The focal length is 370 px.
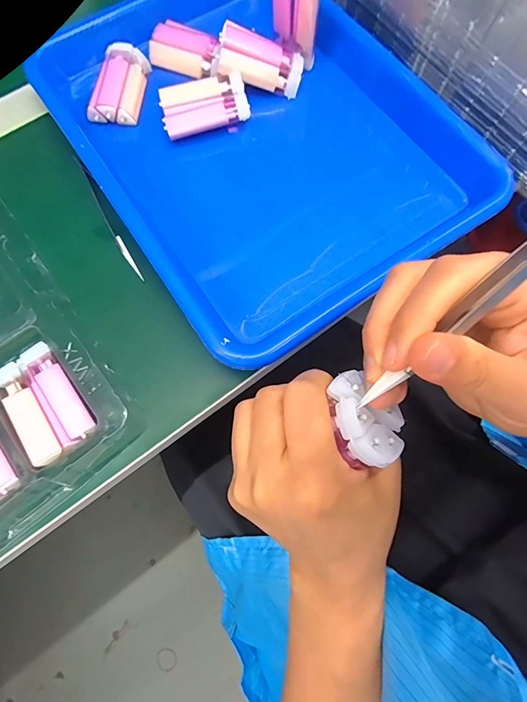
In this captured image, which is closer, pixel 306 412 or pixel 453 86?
pixel 306 412

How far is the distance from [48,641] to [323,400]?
1.105 m

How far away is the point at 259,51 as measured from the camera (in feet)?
0.970

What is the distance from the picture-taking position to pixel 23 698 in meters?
0.841

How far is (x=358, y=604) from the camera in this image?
0.180 meters

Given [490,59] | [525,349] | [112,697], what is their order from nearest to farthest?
1. [525,349]
2. [490,59]
3. [112,697]

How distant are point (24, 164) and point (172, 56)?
0.520ft

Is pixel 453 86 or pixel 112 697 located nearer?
pixel 453 86

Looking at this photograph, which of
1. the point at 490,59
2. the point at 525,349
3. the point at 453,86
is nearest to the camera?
the point at 525,349

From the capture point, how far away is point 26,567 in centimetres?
86.3

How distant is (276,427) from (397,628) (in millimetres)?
124

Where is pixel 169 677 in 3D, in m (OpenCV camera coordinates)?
(-0.214, 0.744, 0.839)

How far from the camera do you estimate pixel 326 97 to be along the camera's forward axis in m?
0.317

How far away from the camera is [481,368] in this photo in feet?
0.443

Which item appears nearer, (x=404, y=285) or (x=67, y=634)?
(x=404, y=285)

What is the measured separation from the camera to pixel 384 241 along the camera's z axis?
27.2cm

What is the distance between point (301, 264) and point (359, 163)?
0.333 ft

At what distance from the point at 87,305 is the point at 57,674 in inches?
40.87

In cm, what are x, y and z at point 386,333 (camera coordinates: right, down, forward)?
(5.1, -0.7, 15.1)

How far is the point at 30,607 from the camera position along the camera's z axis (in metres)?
0.862

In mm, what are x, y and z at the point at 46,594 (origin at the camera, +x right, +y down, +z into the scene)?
(-515, 581, 877)

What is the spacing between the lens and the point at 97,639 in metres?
0.863

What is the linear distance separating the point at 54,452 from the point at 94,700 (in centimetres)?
101.7
